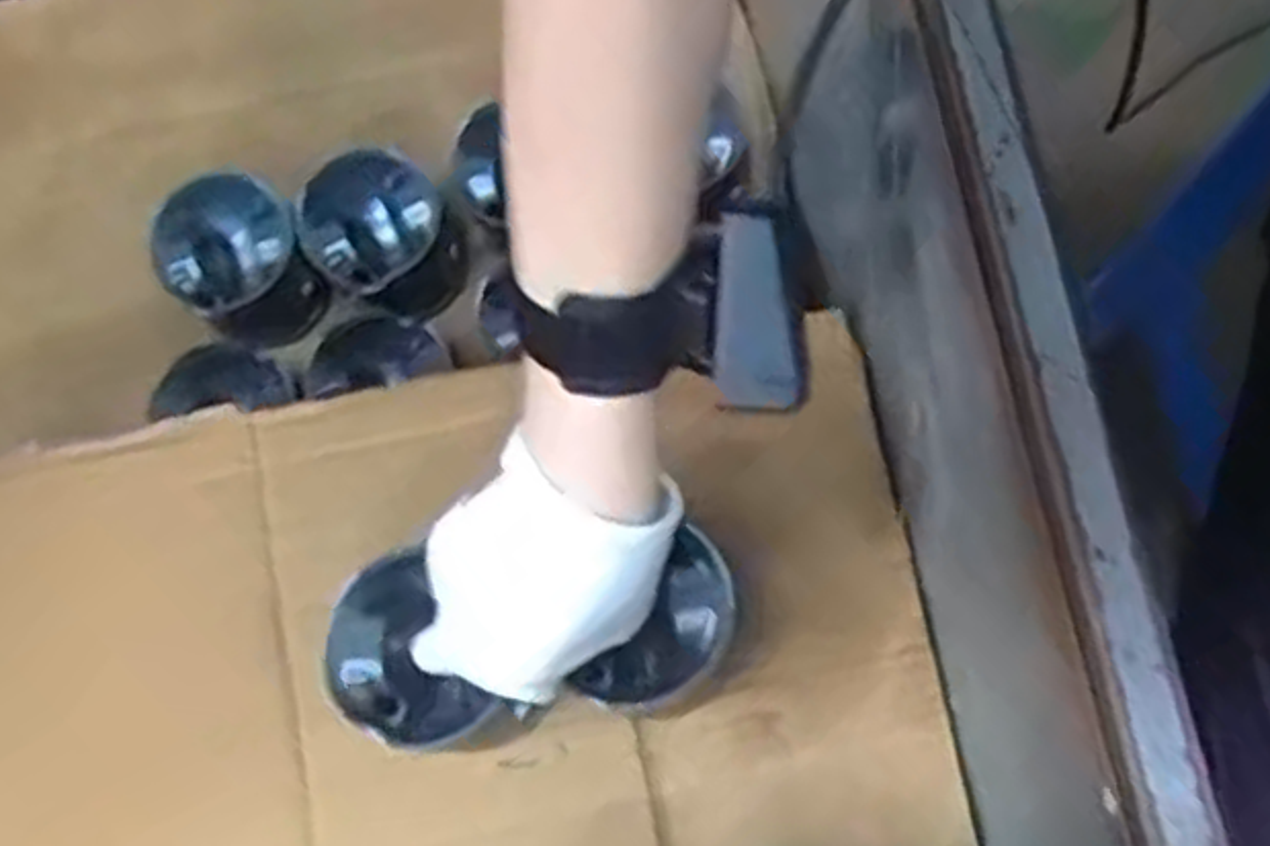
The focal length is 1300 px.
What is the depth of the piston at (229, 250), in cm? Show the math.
Opposite edges: (194, 178), (274, 349)
Physical span ≈ 12.0 cm
Apparent span = √((274 − 194)² + (349 − 178)²) = 189 px
Distance = focal length × physical span ÷ apparent span = 1300 × 12.0 ÷ 189 = 82.5 cm
